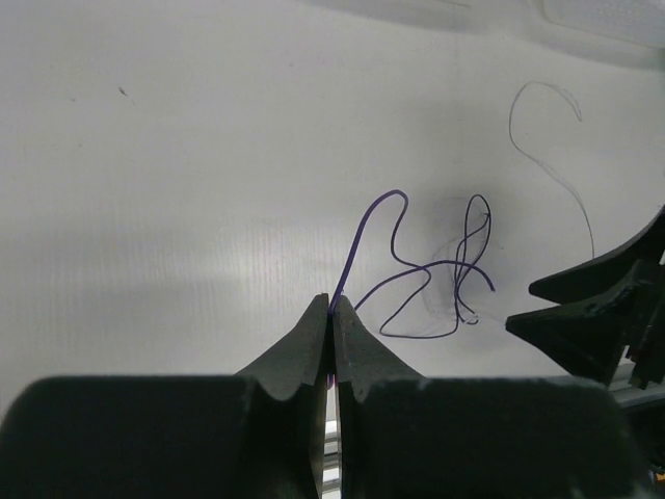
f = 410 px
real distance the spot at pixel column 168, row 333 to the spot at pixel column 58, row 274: 3.3 inches
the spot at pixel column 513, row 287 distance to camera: 16.2 inches
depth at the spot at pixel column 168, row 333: 11.9 inches
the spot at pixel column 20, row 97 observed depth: 10.9 inches
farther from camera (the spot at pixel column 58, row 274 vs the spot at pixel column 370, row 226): The spot at pixel column 370, row 226
